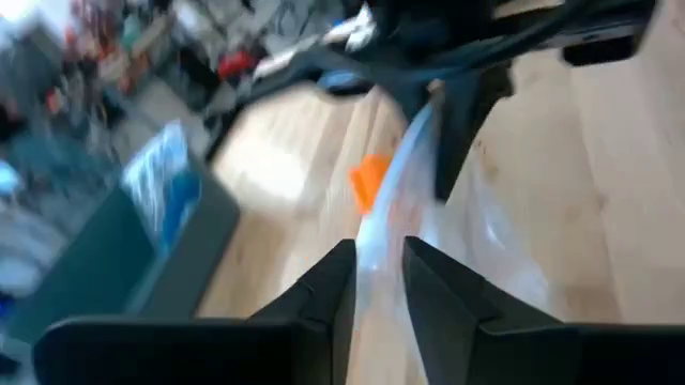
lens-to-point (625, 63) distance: 0.31m
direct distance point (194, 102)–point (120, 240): 3.52m
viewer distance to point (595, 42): 0.15m
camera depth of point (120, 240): 0.51m
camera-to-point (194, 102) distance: 3.63m
